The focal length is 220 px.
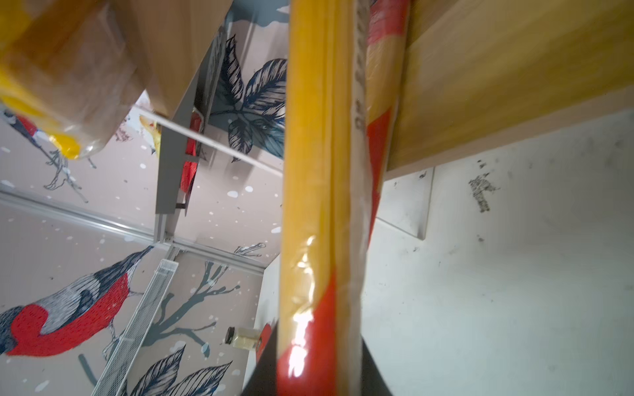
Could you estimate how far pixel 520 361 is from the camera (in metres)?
0.185

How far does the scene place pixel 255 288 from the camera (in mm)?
939

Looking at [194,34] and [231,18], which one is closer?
[194,34]

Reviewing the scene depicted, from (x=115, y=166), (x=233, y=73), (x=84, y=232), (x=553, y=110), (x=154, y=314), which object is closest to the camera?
(x=553, y=110)

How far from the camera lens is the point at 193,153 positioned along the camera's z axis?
0.383 m

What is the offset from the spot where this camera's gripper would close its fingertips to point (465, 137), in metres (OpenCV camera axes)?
(0.082, -0.079, 0.026)

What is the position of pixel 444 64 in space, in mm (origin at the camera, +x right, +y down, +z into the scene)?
(89, -85, 154)

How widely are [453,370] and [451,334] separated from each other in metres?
0.030

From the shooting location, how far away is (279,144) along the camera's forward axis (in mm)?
558

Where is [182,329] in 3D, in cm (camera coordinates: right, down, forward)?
(-45.3, 42.7, 74.9)

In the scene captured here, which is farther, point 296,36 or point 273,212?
point 273,212

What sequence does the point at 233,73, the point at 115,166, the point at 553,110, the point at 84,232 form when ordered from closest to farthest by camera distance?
the point at 553,110, the point at 233,73, the point at 115,166, the point at 84,232

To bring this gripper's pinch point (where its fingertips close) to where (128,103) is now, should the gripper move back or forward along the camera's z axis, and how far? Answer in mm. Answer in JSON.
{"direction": "forward", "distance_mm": 47}

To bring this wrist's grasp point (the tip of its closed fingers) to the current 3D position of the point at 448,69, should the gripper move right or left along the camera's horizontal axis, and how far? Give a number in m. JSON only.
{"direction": "right", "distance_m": 0.090}

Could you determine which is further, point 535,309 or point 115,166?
point 115,166

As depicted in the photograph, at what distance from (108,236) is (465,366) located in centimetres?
103.3

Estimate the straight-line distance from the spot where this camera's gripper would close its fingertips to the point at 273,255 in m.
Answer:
0.866

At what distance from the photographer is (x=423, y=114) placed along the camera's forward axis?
0.155m

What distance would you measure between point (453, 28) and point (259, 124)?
17.09 inches

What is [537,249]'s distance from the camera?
20.1cm

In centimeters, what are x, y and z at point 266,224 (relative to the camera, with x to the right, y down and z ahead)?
(-17.5, 9.9, 78.7)

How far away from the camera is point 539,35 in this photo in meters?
0.103

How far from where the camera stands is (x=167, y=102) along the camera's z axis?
0.172 metres

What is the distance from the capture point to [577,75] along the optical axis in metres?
0.086

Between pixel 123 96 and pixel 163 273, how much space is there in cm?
79.3

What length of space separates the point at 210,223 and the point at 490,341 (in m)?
0.803

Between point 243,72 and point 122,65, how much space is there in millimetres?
365
